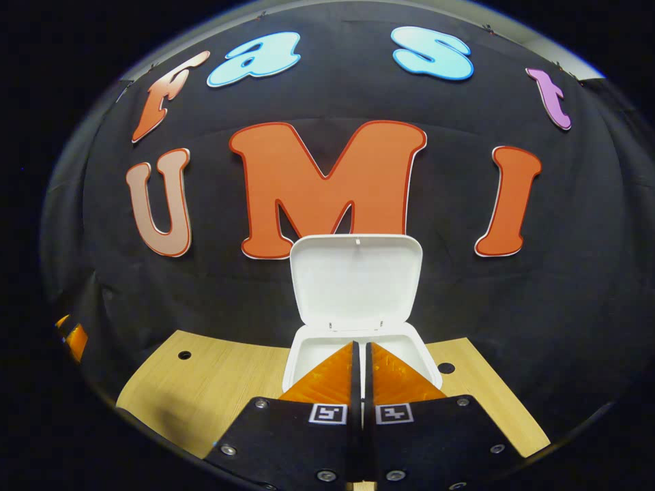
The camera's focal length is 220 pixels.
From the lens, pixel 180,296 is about 21.3 inches away.
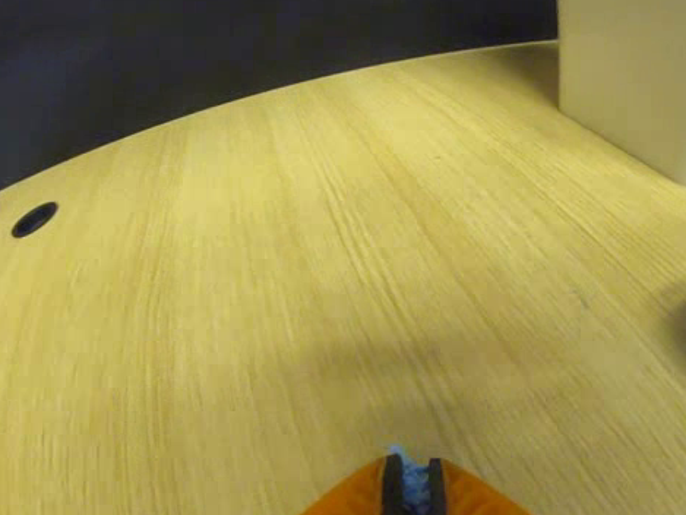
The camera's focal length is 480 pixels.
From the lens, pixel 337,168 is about 11.3 inches away.
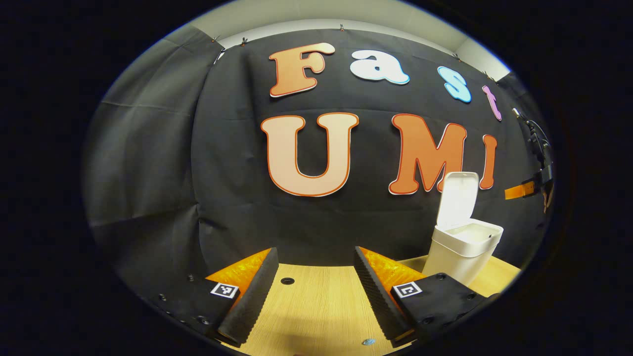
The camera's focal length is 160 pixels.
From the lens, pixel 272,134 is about 20.5 inches away.
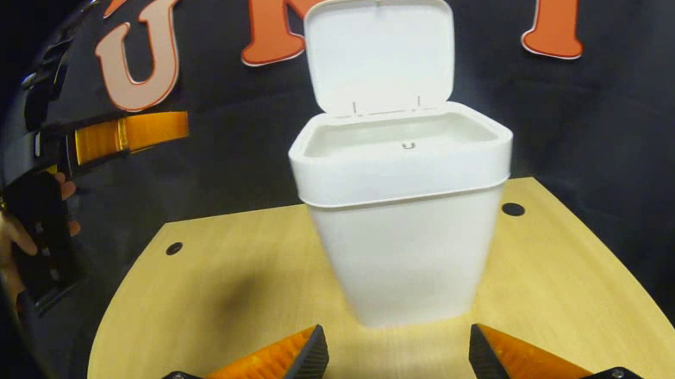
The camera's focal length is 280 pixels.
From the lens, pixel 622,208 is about 16.8 inches away.
